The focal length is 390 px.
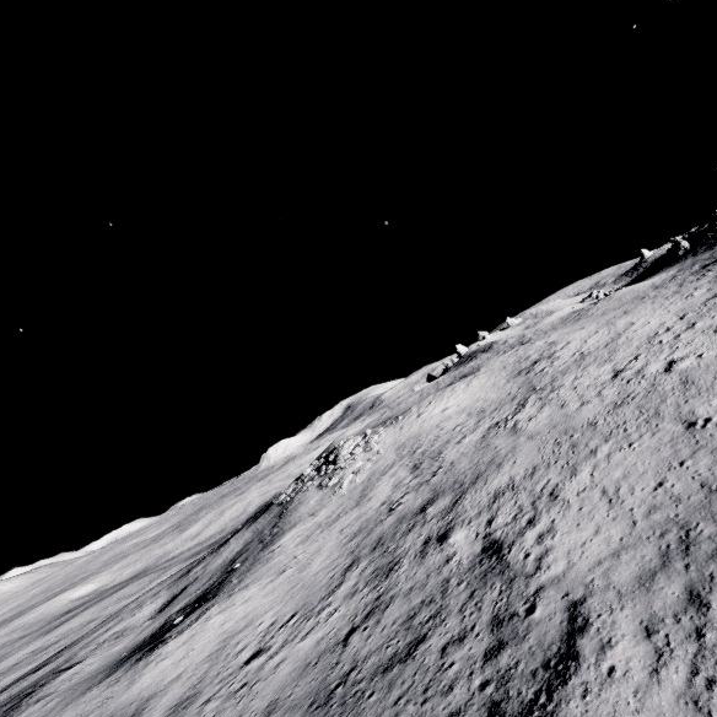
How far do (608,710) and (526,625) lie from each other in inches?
131

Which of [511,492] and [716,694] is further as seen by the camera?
[511,492]

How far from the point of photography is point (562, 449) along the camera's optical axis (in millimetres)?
20159

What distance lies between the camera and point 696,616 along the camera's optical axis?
30.0 ft

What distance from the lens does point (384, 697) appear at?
11406mm

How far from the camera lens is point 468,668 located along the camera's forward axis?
11.0 meters

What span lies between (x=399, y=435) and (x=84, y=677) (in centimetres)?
2943

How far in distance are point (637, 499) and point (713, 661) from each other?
670 cm

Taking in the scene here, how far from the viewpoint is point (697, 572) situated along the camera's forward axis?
402 inches

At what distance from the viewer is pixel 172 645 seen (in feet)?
73.8

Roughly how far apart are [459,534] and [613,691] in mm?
9699

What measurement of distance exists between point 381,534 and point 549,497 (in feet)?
31.9

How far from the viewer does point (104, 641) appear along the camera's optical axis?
35.0m

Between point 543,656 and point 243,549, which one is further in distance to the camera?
point 243,549

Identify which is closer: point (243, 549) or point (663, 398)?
point (663, 398)

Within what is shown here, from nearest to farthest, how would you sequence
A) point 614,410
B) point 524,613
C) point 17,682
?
point 524,613 → point 614,410 → point 17,682

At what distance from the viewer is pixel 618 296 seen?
51307 millimetres

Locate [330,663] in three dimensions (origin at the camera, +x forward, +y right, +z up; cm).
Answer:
(1426, -104, -1140)

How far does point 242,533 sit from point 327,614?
2886 cm

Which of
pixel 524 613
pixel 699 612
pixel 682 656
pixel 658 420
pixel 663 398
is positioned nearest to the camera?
pixel 682 656

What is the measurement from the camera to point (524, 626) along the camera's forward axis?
37.4 feet

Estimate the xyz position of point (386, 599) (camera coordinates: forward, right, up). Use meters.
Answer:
(16.35, 1.15, -10.26)

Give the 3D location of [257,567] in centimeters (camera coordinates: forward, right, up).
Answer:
(2791, -737, -1533)
